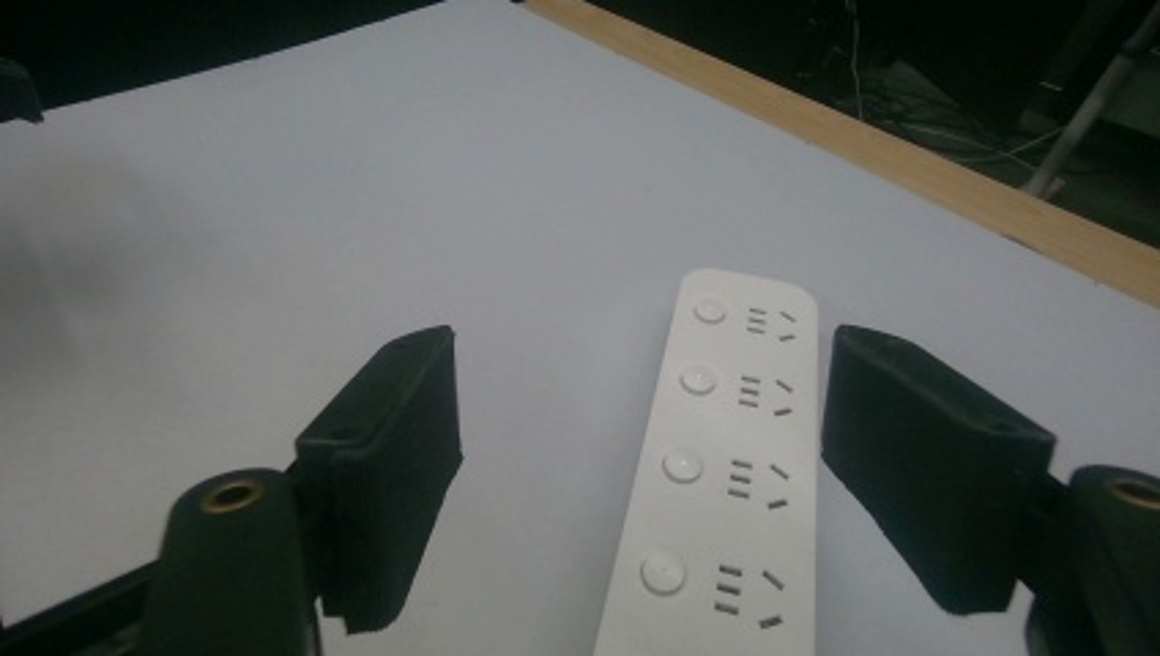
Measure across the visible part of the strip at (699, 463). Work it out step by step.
True span ≈ 6.6 cm
Opposite edges: (637, 462), (815, 466)
Span in the image = sqrt((815 - 637)^2 + (466 - 462)^2) = 178 px
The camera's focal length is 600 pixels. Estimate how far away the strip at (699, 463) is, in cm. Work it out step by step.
Depth = focal length * true span / span in the image = 600 * 6.6 / 178 = 22.2 cm
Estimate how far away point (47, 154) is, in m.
0.402
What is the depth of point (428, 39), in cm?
53.9
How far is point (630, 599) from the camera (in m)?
0.188
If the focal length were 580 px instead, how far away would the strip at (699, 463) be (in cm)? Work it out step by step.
Depth = focal length * true span / span in the image = 580 * 6.6 / 178 = 21.5 cm
